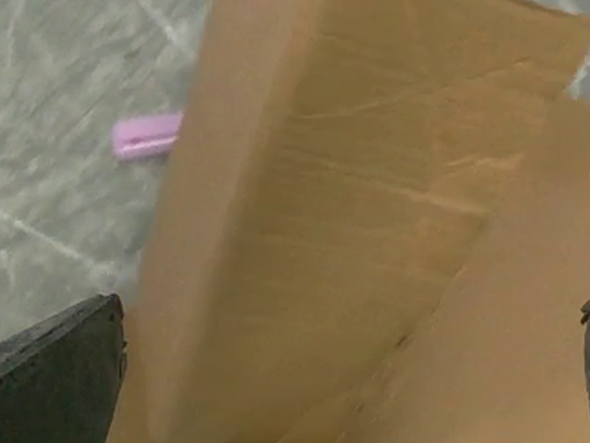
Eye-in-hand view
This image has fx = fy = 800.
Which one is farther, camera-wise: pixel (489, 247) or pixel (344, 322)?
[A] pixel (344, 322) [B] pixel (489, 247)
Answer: [B] pixel (489, 247)
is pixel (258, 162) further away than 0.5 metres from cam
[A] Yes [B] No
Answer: [B] No
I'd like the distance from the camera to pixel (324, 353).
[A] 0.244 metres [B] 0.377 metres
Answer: [A] 0.244 metres
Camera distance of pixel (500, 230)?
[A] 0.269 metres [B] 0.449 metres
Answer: [B] 0.449 metres
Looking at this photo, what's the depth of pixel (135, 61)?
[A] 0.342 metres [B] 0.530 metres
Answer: [B] 0.530 metres
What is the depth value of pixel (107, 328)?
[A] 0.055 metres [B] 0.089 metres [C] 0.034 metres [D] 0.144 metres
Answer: [D] 0.144 metres
